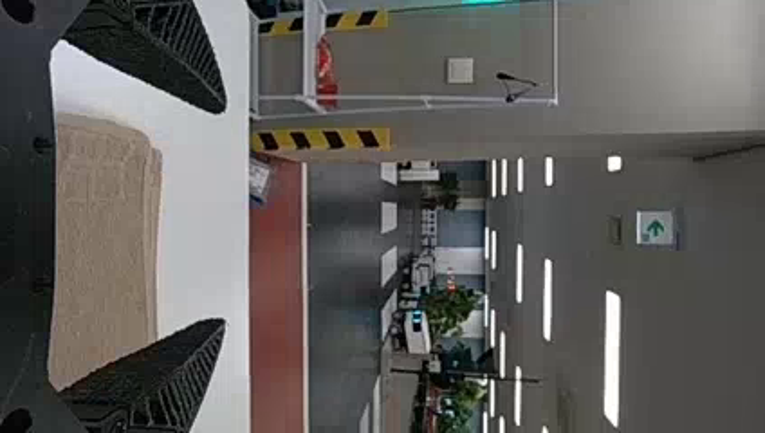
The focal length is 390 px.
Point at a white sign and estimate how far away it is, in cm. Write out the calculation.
Pixel: (654, 221)
Edge pixels: (656, 211), (656, 244)
Size in pixels = 244 - 211 = 33 px
Physical size ≈ 22.4 cm
Distance = focal length * physical size / size in pixels = 390 * 22.4 / 33 = 264.7 cm
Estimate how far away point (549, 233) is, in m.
6.122
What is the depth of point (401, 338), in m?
7.714
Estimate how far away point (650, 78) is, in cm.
180.7
